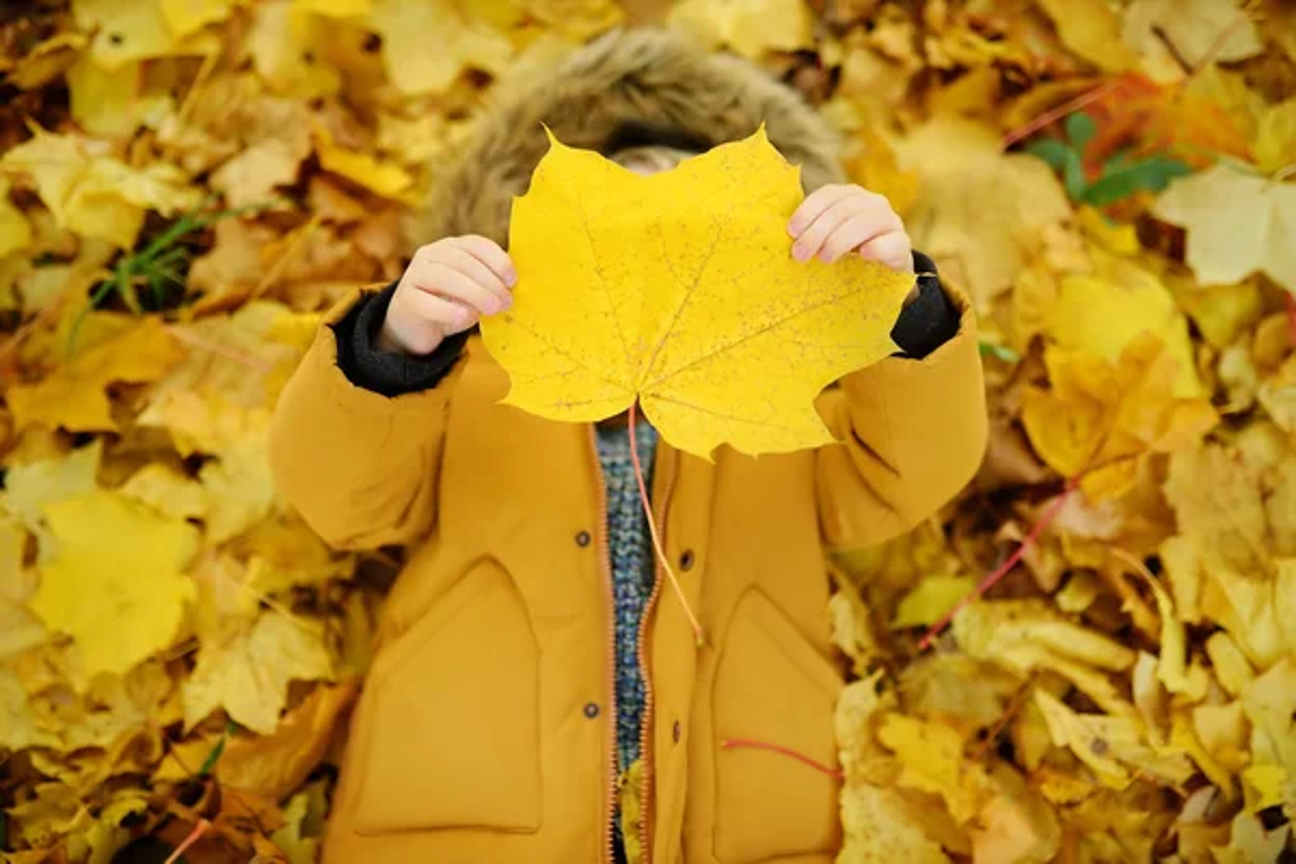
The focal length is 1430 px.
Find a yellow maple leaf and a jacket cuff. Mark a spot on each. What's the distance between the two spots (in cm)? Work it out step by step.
Yellow maple leaf: at (685, 299), depth ≈ 66.6 cm
Jacket cuff: at (383, 361), depth ≈ 74.2 cm
Gap in the image plane ≈ 15.7 cm
Depth gap = 74.2 − 66.6 = 7.6 cm
Distance = √(gap in the image plane² + depth gap²) = √(15.7² + 7.6²) = 17.4 cm
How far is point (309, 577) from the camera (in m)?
0.995
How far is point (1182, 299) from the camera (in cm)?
103.4
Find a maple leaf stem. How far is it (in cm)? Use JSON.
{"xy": [657, 536], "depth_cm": 82.2}
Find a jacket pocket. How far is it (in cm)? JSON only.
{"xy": [454, 718], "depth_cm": 87.0}
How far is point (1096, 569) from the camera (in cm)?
97.9
